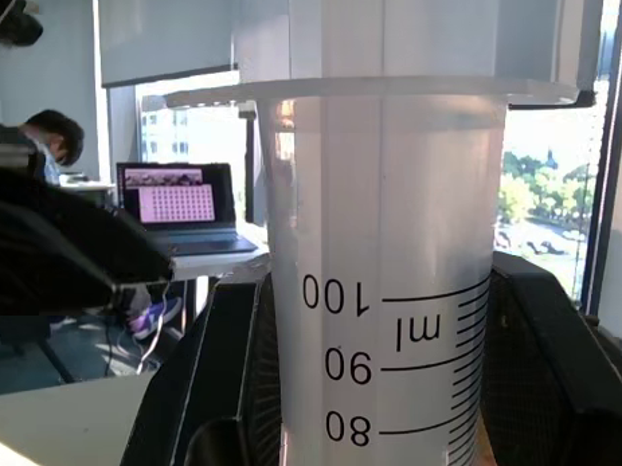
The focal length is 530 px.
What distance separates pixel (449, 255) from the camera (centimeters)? 7.1 cm
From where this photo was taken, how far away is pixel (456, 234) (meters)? 0.071 m
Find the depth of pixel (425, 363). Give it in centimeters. 7.4 cm
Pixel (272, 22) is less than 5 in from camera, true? Yes
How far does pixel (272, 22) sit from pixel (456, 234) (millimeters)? 38 mm
